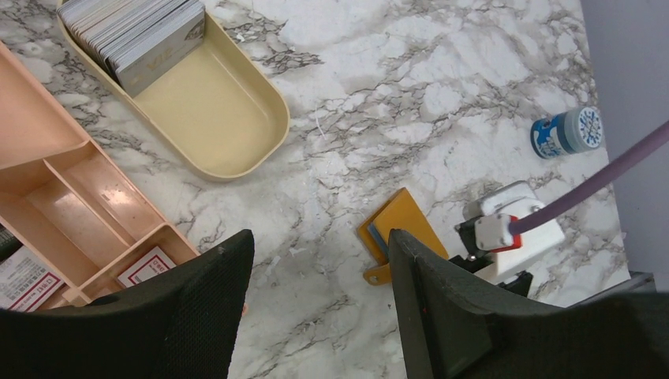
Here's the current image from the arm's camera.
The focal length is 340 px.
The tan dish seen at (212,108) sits 23 cm from the gripper's fingertips.
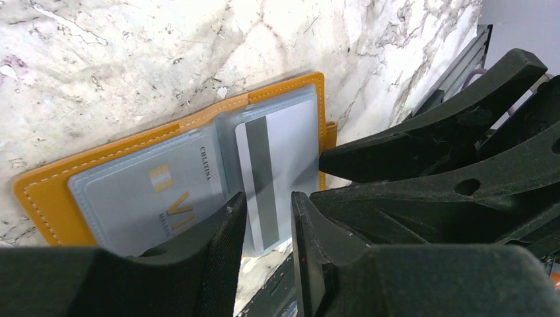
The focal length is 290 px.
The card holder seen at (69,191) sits 8 cm from the gripper's fingertips.
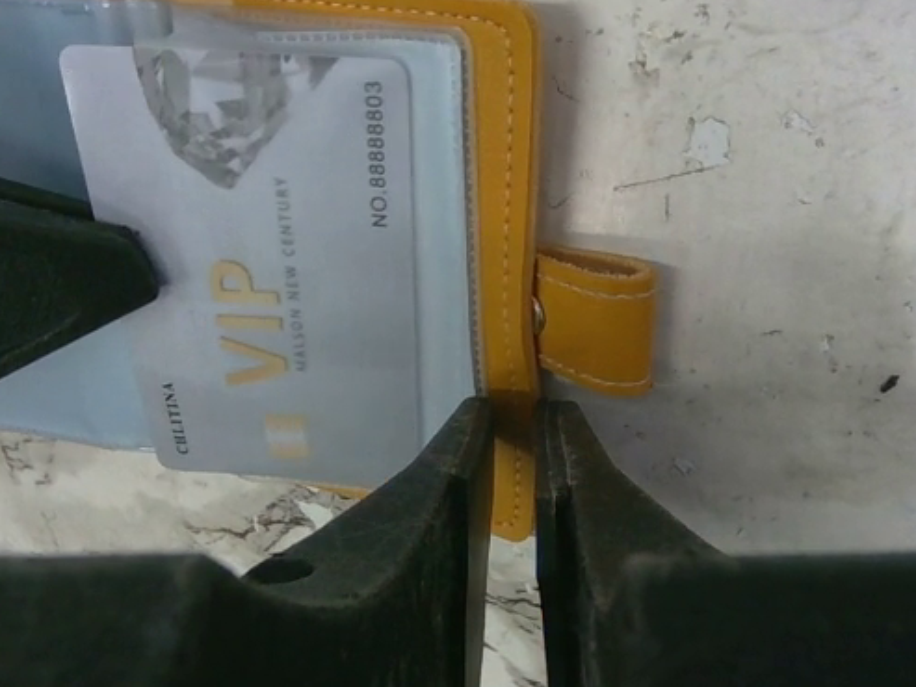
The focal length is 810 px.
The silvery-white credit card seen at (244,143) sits 7 cm from the gripper's fingertips.
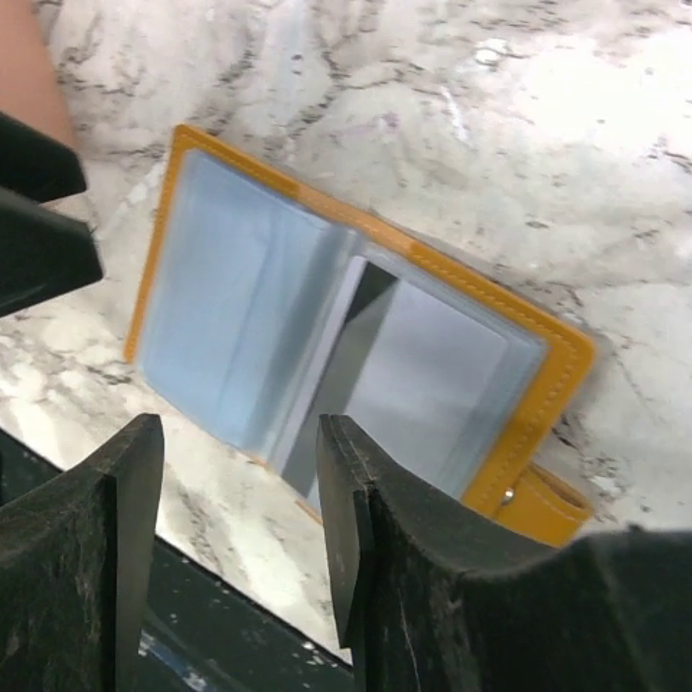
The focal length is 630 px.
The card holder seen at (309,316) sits 6 cm from the gripper's fingertips.
